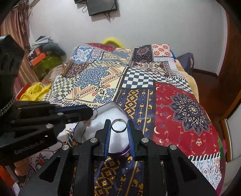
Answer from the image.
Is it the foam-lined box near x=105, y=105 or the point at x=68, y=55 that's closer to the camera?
foam-lined box near x=105, y=105
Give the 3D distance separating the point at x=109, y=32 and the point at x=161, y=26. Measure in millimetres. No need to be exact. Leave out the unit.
716
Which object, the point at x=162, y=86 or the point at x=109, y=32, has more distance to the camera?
point at x=109, y=32
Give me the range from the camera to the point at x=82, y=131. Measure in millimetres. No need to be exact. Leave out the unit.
151
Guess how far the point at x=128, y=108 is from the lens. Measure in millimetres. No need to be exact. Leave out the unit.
196
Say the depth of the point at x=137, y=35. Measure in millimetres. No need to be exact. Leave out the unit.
1027
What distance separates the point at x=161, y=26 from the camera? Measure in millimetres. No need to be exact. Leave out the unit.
842
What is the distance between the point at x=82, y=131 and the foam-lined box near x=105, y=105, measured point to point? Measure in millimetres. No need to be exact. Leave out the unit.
65
